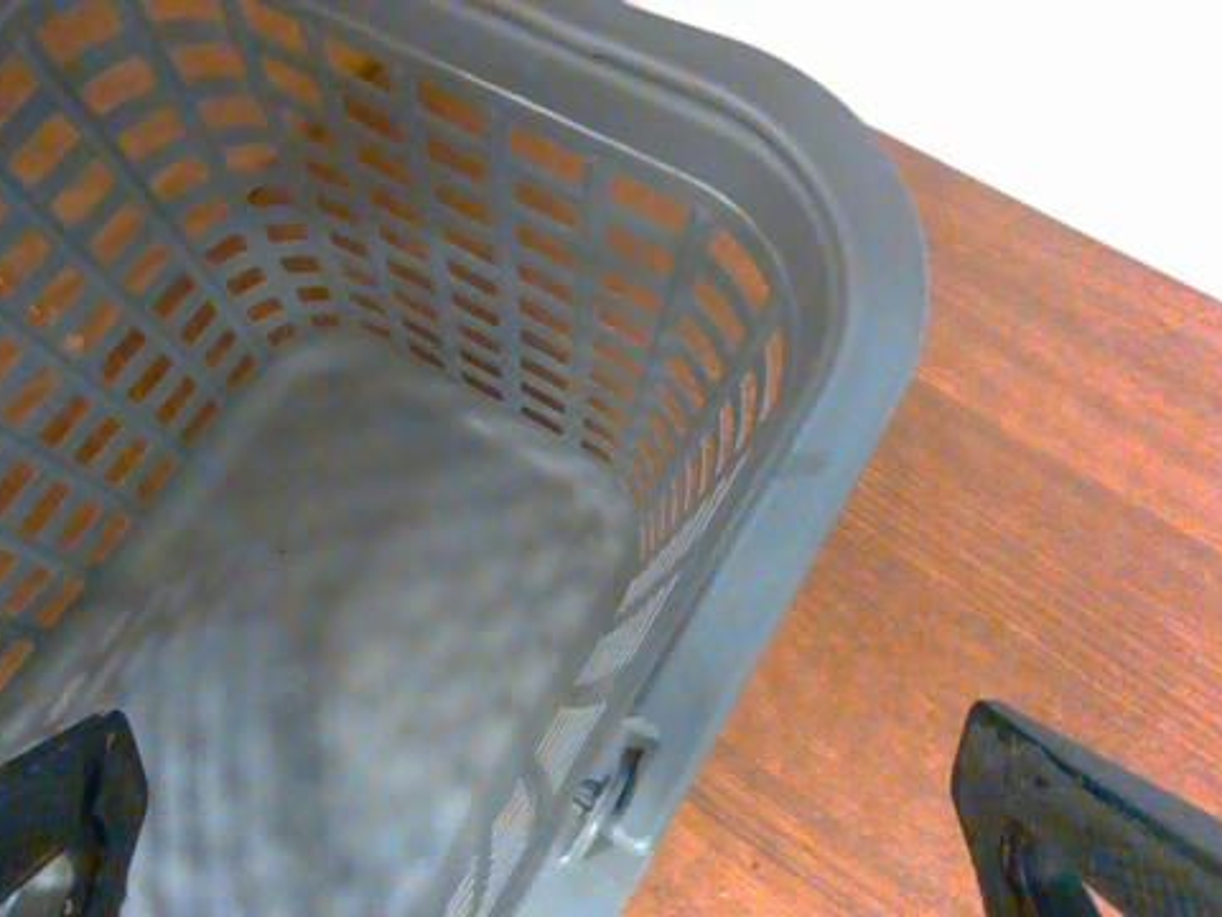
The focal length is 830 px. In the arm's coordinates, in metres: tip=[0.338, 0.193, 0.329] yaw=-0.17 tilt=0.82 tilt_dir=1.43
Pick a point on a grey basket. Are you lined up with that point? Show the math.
Grey basket: pixel (103, 202)
Where the gripper would land, going straight down: (562, 763)
Error right in the picture ≈ -0.182 m
Error up in the picture ≈ 0.206 m
Picture right, in the arm's axes = (cos(yaw), sin(yaw)) = (cos(-0.17), sin(-0.17)) = (0.986, -0.169)
Picture up, in the arm's axes = (-sin(yaw), cos(yaw)) = (0.169, 0.986)
Move = error right · picture right + error up · picture up = -0.182 · (0.986, -0.169) + 0.206 · (0.169, 0.986) = (-0.145, 0.234) m
Target = tip + move = (0.338, 0.193) + (-0.145, 0.234) = (0.193, 0.427) m
Distance to move = √((-0.145)² + 0.234²) = 0.275 m
Lined up (within 0.02 m)? 0.275 ≥ 0.02, so no
